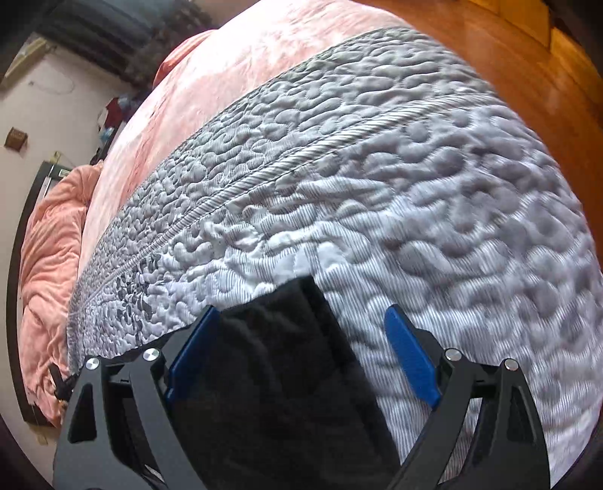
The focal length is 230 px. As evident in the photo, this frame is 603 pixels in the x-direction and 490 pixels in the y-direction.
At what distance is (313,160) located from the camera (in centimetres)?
13.6

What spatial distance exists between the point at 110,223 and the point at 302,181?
18.95 inches

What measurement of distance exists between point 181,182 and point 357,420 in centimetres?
25.4

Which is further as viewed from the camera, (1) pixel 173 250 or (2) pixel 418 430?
(1) pixel 173 250

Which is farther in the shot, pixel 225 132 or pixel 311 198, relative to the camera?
pixel 225 132

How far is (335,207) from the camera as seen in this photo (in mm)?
124

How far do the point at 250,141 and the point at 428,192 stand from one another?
14.1 cm

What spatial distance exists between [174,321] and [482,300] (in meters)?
0.211

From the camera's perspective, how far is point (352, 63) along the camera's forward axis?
0.474 ft

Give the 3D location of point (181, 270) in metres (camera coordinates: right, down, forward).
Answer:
(-0.102, 0.019, 0.177)

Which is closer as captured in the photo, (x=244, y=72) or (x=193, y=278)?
(x=193, y=278)

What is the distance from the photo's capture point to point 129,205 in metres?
0.315

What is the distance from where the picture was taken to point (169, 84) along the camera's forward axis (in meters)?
0.518

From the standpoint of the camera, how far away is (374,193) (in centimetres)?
11.4

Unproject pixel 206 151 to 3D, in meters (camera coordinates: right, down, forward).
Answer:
(-0.097, -0.097, 0.207)

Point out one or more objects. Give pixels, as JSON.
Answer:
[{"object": "pants", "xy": [286, 362]}]

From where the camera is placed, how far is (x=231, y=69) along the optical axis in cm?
26.9

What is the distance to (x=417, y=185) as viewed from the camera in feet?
0.338
